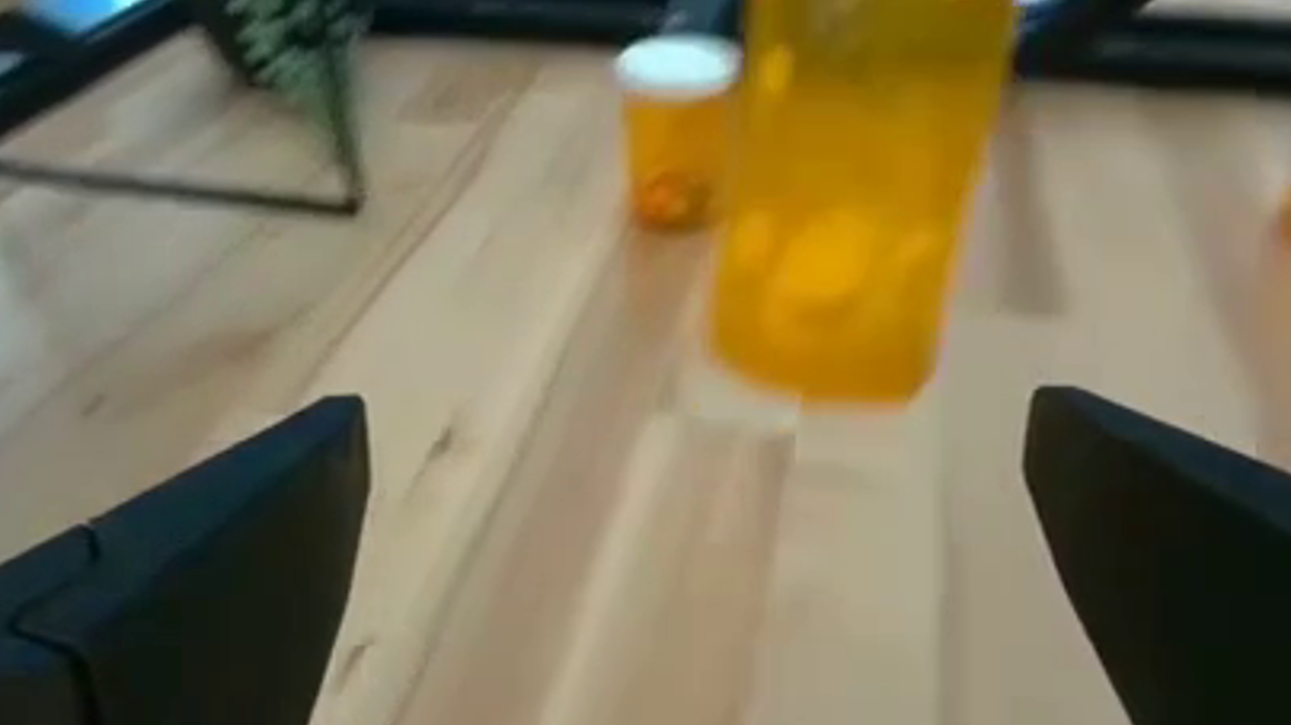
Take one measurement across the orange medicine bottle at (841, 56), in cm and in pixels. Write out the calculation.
Actual span ≈ 2.2 cm
Endpoints: (747, 43), (1003, 80)
Span in the image = sqrt((1003 - 747)^2 + (80 - 43)^2) = 259 px
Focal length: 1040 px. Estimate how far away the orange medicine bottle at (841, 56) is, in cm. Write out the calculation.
Depth = focal length * actual span / span in the image = 1040 * 2.2 / 259 = 8.8 cm
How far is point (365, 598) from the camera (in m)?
0.267
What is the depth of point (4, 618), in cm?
6.2
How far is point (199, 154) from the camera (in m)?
0.484
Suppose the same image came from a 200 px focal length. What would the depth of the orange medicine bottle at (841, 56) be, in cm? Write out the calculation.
Depth = focal length * actual span / span in the image = 200 * 2.2 / 259 = 1.7 cm
